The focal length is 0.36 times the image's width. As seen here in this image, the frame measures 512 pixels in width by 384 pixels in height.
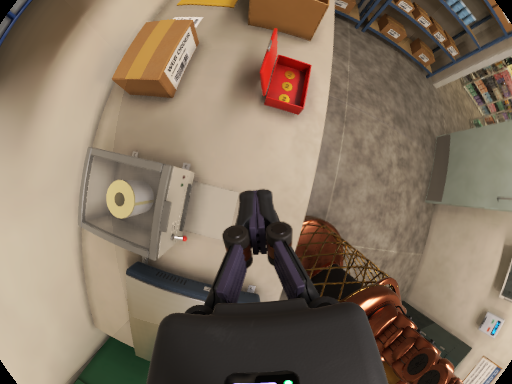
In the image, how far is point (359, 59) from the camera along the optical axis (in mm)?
1364

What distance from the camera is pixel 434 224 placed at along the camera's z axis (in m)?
1.445

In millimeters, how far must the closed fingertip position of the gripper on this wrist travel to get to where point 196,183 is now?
305

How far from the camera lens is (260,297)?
0.432m

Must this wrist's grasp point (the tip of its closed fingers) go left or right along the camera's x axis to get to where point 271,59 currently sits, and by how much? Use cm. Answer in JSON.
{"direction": "right", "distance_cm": 3.2}

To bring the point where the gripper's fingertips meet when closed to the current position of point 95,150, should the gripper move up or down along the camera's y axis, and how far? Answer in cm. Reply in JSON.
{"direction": "up", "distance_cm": 9.2}

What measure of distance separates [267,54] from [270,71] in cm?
7.0

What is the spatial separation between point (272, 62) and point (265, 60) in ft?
0.260

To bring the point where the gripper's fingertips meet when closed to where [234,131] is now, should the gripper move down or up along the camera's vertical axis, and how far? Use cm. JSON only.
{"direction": "up", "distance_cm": 15.7}

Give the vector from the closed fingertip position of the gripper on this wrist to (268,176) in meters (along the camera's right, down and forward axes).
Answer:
(0.028, -0.051, 0.287)

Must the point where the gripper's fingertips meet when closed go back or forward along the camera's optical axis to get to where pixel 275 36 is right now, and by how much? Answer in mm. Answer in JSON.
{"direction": "forward", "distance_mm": 154}

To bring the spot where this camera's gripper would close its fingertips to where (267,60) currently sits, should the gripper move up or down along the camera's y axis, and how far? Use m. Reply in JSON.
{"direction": "up", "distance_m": 0.265}

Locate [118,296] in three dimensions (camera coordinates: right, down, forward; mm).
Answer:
(-431, 328, 399)

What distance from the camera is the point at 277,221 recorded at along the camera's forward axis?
11.3cm

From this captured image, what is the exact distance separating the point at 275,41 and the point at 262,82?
0.384ft

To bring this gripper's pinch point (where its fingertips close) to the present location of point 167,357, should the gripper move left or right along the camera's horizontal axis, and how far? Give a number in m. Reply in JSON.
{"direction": "left", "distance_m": 0.026}

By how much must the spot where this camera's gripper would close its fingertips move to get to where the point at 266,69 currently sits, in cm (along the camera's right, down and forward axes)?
(2.0, -25.3, 16.8)

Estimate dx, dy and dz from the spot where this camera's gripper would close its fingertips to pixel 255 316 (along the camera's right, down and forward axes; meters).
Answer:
(-0.001, 0.024, -0.086)

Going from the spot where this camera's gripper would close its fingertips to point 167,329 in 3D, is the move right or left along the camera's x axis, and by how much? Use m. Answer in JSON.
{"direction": "left", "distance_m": 0.028}

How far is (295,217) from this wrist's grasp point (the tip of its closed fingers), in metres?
0.314
